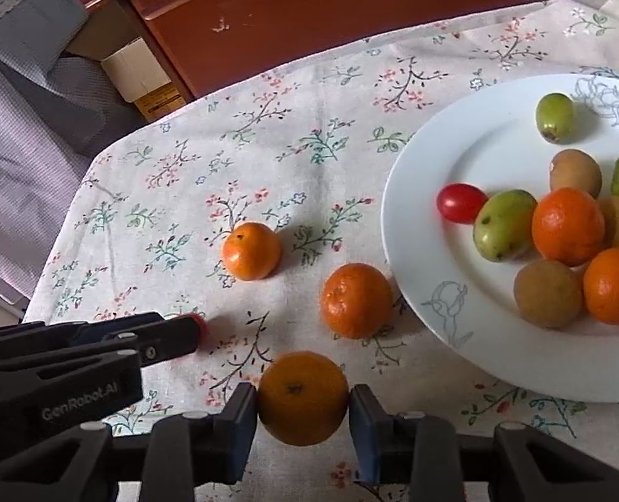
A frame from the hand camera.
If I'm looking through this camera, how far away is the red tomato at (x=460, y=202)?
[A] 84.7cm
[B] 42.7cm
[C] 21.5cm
[C]
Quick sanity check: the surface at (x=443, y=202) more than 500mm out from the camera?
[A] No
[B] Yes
[A]
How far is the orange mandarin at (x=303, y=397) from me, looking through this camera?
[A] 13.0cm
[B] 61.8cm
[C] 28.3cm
[A]
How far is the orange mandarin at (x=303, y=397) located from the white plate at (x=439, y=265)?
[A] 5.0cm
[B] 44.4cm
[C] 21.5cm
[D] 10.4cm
[D]
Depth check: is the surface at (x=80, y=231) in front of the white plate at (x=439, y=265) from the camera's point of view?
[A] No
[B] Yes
[A]
